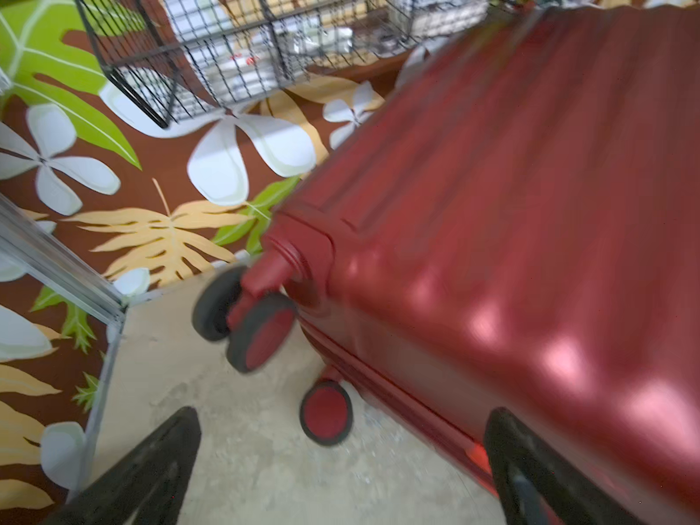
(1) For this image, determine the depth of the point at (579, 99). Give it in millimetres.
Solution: 202
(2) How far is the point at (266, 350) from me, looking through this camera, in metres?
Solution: 0.186
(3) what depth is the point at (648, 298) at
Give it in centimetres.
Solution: 12.6
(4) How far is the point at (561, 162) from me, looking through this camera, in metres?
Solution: 0.174
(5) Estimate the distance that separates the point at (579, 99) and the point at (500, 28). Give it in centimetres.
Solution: 13.7
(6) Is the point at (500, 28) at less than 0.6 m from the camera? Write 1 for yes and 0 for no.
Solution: 1
